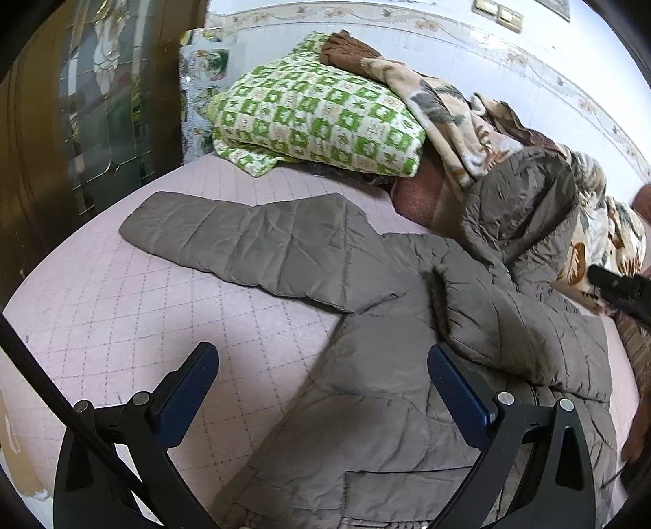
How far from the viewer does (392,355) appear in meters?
0.212

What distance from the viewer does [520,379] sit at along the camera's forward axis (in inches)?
7.99

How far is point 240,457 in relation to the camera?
14.9 centimetres

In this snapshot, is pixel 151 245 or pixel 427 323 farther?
pixel 151 245

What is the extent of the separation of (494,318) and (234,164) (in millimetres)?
585

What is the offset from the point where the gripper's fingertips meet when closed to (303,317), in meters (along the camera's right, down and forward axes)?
(-0.023, 0.015, 0.137)

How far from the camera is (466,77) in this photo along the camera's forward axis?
49.1 cm

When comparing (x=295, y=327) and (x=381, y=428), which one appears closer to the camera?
(x=381, y=428)

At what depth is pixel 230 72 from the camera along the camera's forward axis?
623mm

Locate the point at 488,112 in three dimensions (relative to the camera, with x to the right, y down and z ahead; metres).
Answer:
(0.437, -0.427, 0.460)

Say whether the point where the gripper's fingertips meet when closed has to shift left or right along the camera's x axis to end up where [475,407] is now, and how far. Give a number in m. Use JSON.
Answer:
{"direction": "right", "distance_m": 0.049}

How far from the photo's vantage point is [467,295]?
22.5cm

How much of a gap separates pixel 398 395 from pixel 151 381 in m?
0.219

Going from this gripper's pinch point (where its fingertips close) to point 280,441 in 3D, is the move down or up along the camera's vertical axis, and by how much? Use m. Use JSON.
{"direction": "down", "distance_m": 0.088}

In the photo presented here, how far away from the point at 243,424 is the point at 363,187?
1.681 feet

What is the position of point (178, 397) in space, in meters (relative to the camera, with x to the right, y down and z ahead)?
(-0.050, 0.043, 0.067)

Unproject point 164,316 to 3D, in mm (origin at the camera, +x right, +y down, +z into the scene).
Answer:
(-174, 48, 229)

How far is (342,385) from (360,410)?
0.025 meters

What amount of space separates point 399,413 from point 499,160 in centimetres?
56.0

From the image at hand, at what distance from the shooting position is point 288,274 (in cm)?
27.2

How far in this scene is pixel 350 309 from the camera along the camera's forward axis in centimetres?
25.2

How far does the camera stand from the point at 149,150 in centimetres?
67.5

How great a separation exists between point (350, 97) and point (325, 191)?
201mm

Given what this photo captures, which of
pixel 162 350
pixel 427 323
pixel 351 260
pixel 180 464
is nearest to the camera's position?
pixel 180 464

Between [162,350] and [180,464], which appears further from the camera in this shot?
[162,350]

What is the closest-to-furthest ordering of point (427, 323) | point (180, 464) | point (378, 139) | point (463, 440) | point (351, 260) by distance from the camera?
point (180, 464), point (463, 440), point (427, 323), point (351, 260), point (378, 139)

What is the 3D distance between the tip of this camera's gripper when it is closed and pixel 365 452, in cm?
10.0
